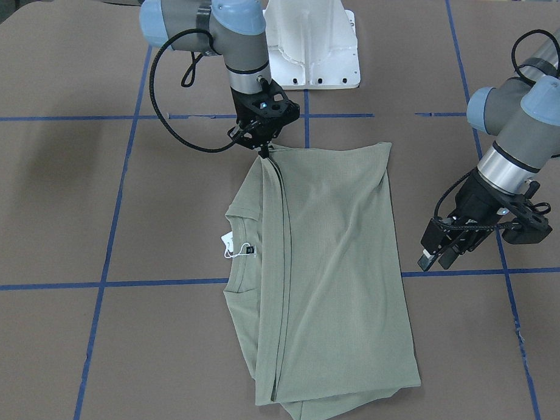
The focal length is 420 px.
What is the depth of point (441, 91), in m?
1.055
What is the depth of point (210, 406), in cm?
72.9
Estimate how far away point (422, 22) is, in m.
1.143
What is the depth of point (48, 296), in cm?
79.7
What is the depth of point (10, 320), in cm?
77.8
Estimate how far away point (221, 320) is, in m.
0.789
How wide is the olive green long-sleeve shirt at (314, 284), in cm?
35.5
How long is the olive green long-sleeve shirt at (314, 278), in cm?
54.5
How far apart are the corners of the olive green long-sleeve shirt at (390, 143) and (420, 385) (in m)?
0.507
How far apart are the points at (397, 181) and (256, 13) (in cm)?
45.4
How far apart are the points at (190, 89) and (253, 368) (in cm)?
66.9
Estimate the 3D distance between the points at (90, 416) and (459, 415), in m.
0.639
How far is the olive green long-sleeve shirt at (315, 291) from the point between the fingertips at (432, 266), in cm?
23.1
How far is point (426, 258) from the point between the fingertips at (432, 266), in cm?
4.4
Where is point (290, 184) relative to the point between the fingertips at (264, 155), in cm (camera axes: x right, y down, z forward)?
5.7, 6.1, 0.3
